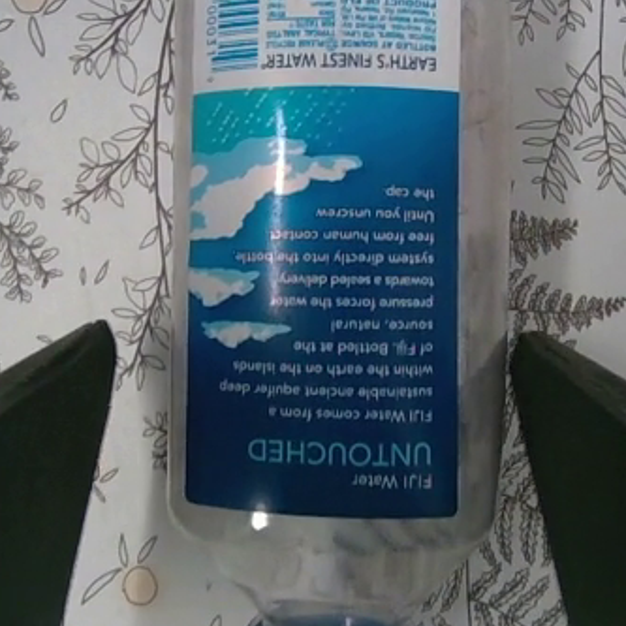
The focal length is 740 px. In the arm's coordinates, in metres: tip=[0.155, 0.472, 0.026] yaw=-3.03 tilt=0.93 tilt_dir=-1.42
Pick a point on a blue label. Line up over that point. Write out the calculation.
Blue label: at (328, 181)
Where the gripper would land: (312, 347)
Offset right in the picture ≈ 0.006 m
Offset up in the picture ≈ 0.026 m
Picture right, in the arm's axes = (cos(yaw), sin(yaw)) = (cos(-3.03), sin(-3.03)) = (-0.994, -0.111)
Picture up, in the arm's axes = (-sin(yaw), cos(yaw)) = (0.111, -0.994)
Move = offset right · picture right + offset up · picture up = 0.006 · (-0.994, -0.111) + 0.026 · (0.111, -0.994) = (-0.003, -0.027) m
New position = tip + move = (0.155, 0.472) + (-0.003, -0.027) = (0.152, 0.445) m
Length of the move = √((-0.003)² + (-0.027)²) = 0.027 m
Lined up already (within 0.02 m)? 0.027 ≥ 0.02, so no
